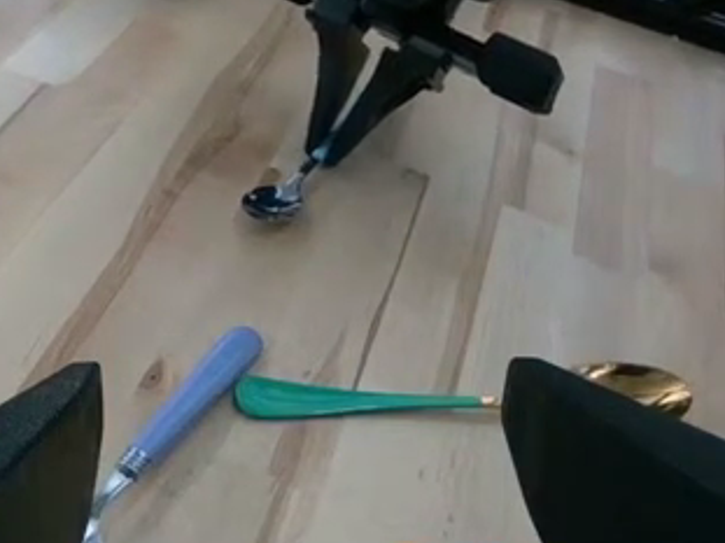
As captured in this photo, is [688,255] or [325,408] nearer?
[325,408]

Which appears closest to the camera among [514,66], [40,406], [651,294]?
[40,406]

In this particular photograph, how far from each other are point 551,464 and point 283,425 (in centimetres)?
23.7

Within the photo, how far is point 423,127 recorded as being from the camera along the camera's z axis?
1.605 feet

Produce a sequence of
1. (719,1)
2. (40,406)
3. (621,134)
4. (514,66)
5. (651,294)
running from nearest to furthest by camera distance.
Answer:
(40,406), (514,66), (651,294), (621,134), (719,1)

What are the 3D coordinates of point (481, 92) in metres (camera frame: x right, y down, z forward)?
(0.078, -0.122, 0.532)

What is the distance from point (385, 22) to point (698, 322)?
0.760 ft

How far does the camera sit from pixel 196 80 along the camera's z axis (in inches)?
18.29

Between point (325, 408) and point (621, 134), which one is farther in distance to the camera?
point (621, 134)

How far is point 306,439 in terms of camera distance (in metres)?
0.323

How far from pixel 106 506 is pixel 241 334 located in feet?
0.320

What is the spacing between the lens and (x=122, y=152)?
1.330 ft

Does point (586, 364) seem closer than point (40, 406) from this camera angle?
No

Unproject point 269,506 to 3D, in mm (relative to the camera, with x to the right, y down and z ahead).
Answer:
(-38, 93, 299)

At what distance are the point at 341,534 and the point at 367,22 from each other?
0.856ft

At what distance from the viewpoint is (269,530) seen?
0.293 meters

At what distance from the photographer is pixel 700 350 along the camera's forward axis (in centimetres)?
42.4

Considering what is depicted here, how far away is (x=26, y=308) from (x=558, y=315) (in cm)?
26.6

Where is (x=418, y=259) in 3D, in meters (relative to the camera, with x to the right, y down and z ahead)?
(0.027, -0.006, 0.411)

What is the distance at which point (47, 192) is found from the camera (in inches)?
14.63

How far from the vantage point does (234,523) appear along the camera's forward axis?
0.291 meters

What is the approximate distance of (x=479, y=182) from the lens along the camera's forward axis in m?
0.468

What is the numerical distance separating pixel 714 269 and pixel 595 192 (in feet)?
0.256
